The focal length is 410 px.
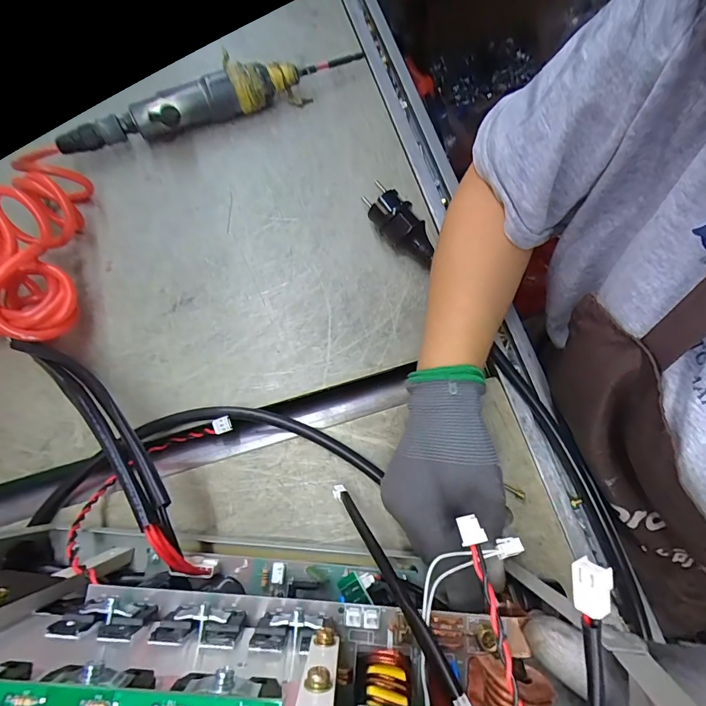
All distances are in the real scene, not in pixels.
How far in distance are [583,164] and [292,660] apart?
0.313 metres

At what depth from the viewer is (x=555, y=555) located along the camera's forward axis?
322mm

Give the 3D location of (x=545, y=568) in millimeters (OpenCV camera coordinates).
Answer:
(151, 170, 320)

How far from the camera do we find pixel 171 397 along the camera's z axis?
0.357 meters

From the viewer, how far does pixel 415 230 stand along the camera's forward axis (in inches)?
14.41

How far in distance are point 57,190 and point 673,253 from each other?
0.454m

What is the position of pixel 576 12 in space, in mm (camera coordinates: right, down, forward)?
(508, -775, 922)

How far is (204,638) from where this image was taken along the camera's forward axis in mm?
189

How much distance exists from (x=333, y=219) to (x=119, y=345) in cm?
23.5

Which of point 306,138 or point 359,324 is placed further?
point 306,138

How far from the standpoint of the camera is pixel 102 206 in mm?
409

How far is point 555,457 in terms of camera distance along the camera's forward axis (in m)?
0.352

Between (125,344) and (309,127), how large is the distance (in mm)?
295

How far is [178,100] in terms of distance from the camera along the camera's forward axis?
401 millimetres

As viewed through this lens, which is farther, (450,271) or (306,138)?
(306,138)

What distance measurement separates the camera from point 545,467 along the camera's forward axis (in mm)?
345

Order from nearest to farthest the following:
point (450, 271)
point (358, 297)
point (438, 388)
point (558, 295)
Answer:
1. point (438, 388)
2. point (450, 271)
3. point (558, 295)
4. point (358, 297)

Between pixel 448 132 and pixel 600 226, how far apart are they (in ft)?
2.547

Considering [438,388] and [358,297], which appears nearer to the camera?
[438,388]

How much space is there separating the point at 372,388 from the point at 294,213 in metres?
0.193

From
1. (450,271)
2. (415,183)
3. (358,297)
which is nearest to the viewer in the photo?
(450,271)

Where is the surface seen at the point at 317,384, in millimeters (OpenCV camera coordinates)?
(-32, 28, 363)

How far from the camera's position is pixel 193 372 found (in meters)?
0.364
